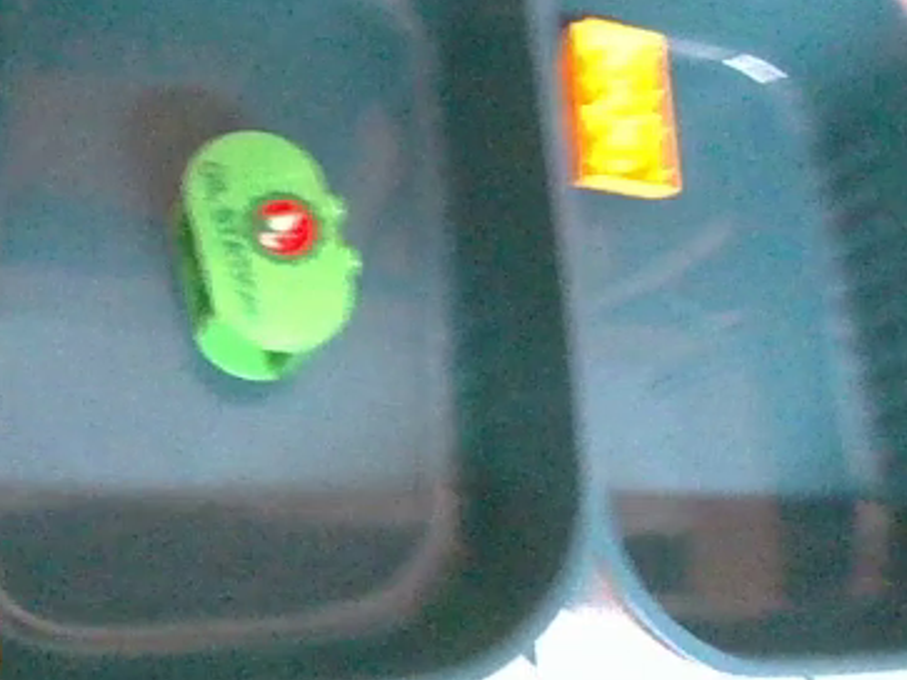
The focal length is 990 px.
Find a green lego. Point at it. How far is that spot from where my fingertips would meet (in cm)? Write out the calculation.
Where the fingertips would meet: pixel (472, 605), depth ≈ 9.4 cm
Green lego: pixel (266, 268), depth ≈ 26.1 cm
Forward = object depth − fingertip depth = 26.1 − 9.4 = 16.7 cm
Right of the fingertips ≈ -5.2 cm
Down from the fingertips ≈ -2.8 cm
Total distance = √(forward² + right² + down²) = √(16.7² + (-5.2)² + (-2.8)²) = 17.7 cm
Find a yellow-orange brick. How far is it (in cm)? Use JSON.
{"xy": [625, 101], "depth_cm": 34.7}
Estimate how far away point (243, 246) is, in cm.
26.1
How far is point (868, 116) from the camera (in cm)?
37.5
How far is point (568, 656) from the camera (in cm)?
29.0
